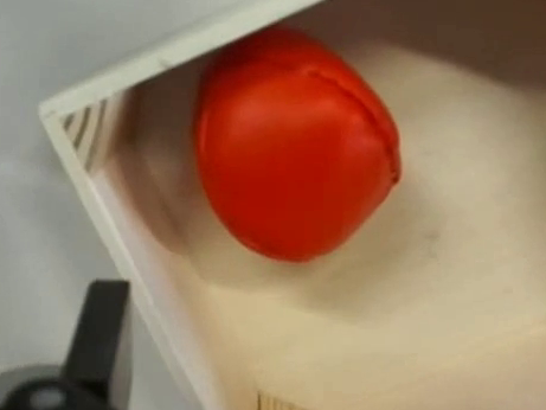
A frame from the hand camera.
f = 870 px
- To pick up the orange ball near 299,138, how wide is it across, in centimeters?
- 5.4 centimeters
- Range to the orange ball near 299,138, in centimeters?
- 20.6 centimeters
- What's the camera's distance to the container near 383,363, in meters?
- 0.271 meters
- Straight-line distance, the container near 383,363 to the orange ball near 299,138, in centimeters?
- 9.8 centimeters
